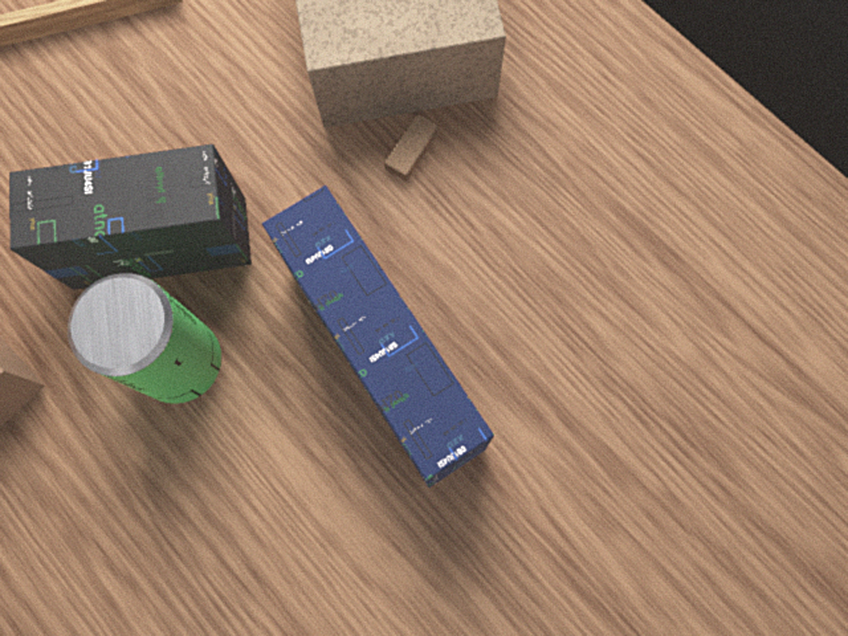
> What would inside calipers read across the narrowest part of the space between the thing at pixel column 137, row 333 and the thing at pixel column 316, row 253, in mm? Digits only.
74
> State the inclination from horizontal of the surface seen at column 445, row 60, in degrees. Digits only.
90
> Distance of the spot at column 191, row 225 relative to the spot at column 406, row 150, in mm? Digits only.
188
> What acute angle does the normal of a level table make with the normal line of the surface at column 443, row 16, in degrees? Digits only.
0
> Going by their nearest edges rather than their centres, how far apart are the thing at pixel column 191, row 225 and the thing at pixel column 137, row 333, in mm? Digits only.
37
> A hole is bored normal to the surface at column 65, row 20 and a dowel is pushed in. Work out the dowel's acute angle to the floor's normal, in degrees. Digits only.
90
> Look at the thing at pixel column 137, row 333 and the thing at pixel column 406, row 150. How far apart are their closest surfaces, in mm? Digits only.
189
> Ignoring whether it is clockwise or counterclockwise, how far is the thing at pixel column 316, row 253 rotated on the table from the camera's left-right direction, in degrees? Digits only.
57
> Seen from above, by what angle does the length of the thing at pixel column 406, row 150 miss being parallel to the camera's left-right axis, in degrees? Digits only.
59
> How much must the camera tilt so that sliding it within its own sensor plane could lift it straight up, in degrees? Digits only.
75
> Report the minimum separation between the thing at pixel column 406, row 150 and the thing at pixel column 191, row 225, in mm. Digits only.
115
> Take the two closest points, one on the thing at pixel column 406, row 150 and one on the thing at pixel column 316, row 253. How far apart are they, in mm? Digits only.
68
